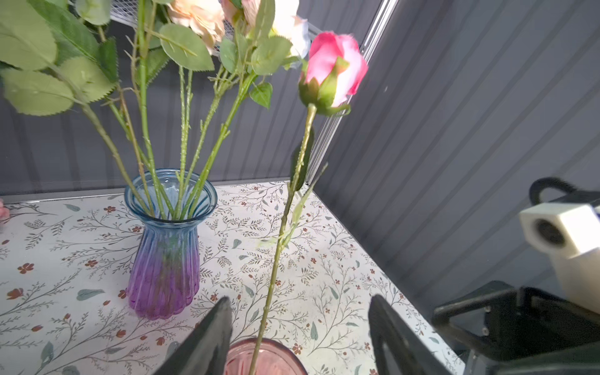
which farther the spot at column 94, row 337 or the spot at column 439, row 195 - the spot at column 439, row 195
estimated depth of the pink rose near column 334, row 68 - 0.150 m
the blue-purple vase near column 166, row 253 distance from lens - 0.279 m
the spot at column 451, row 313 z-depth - 0.189 m
